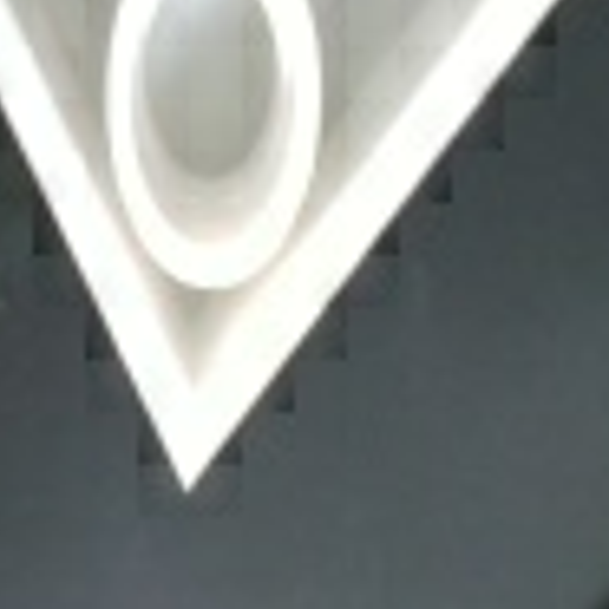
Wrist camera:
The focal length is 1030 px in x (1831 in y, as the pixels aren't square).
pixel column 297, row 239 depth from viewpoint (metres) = 0.16
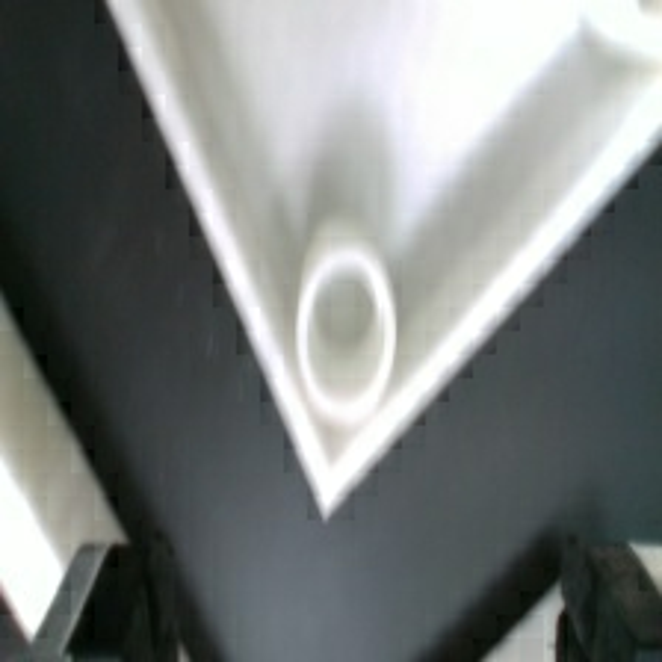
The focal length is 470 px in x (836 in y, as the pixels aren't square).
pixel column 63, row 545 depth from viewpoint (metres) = 0.18
